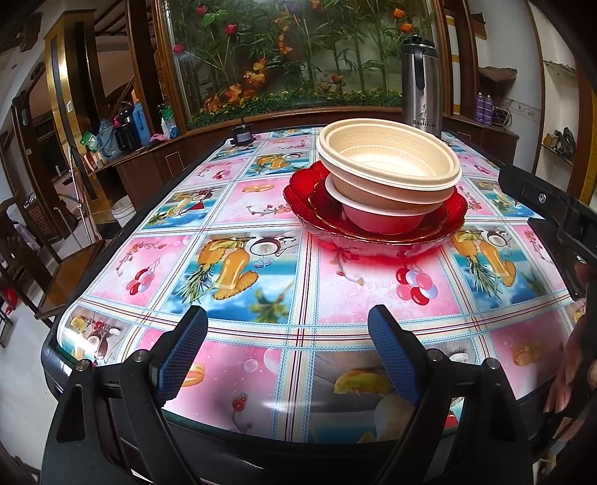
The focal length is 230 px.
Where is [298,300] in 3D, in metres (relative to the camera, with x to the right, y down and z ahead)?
(0.010, 0.046, 0.188)

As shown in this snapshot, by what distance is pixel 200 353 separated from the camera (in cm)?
15.4

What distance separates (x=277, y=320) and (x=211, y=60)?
160.4 centimetres

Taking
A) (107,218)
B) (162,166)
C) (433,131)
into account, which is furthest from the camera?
(107,218)

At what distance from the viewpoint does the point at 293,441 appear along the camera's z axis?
3.96 inches

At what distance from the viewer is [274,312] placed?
18.1cm

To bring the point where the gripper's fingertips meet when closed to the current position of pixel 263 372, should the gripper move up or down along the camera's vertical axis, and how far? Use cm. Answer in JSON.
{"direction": "down", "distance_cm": 5.2}

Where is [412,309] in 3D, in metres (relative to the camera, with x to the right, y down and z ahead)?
(0.101, 0.053, 0.161)

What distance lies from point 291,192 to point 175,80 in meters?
1.552

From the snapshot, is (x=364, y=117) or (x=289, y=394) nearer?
(x=289, y=394)

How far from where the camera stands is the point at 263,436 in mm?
104

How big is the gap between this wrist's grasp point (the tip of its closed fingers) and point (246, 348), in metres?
0.056

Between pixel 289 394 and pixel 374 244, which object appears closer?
pixel 289 394

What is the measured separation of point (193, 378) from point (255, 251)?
14.6cm

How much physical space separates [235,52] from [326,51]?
561 mm

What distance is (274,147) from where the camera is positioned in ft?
1.827

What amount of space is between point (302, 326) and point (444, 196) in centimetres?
16.2

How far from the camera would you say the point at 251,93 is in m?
1.204

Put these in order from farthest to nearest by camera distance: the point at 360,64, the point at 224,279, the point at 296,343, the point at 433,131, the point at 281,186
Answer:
the point at 360,64
the point at 433,131
the point at 281,186
the point at 224,279
the point at 296,343

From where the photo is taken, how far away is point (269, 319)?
0.577 ft

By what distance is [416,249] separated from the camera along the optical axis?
0.176 m

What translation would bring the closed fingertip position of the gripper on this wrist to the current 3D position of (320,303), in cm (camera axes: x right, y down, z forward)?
(2.8, 1.3, 5.1)

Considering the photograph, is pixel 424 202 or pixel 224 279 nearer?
pixel 424 202

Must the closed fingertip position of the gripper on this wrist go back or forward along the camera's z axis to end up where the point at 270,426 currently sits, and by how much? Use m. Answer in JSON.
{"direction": "back", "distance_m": 0.022}

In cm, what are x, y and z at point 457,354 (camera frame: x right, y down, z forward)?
(12.4, 8.1, 11.9)

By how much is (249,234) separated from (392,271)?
0.548 feet

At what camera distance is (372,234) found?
217mm
